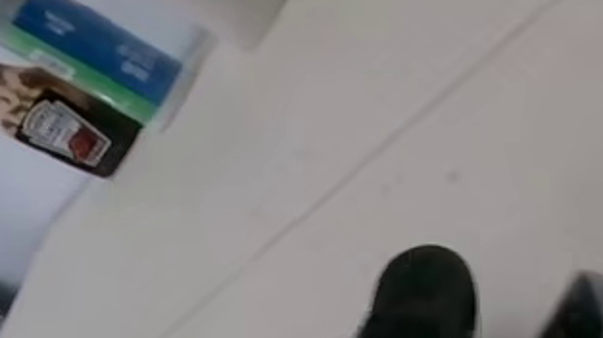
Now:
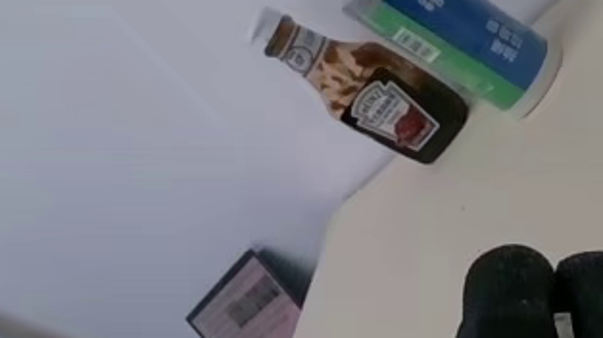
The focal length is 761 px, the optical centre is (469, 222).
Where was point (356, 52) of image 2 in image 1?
[22, 75]
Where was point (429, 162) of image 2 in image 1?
[106, 176]
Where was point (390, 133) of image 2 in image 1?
[65, 149]
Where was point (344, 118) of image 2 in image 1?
[17, 135]
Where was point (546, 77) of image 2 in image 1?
[178, 96]
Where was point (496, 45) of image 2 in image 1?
[126, 66]
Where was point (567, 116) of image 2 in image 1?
[183, 124]
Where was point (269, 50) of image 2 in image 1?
out of view
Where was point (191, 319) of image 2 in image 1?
out of view
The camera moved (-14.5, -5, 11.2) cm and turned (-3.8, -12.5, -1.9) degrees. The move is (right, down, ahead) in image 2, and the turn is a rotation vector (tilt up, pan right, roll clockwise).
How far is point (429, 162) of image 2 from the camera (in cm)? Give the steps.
Match in image 1: (106, 176)
Lens distortion: small
With the camera's turn undone = (106, 176) rotated by (3.8, 12.5, 1.9) degrees = (294, 122)
Parallax in x = 294 - 429 = -135 px
Pixels from centre = 294 - 469 = -175 px
Depth = (focal length * move right - pixels from centre * move ahead) / parallax = (761 * (-14.5) - (-175) * 11.2) / (-135) = (-11034.5 - (-1960)) / (-135) = -9074.5 / (-135) = 67.2 cm
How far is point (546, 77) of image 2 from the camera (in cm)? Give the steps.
Match in image 1: (178, 96)
Lens distortion: small
With the camera's turn undone = (178, 96) rotated by (3.8, 12.5, 1.9) degrees = (359, 45)
Parallax in x = 359 - 546 = -187 px
Pixels from centre = 359 - 469 = -110 px
Depth = (focal length * move right - pixels from centre * move ahead) / parallax = (761 * (-14.5) - (-110) * 11.2) / (-187) = (-11034.5 - (-1232)) / (-187) = -9802.5 / (-187) = 52.4 cm
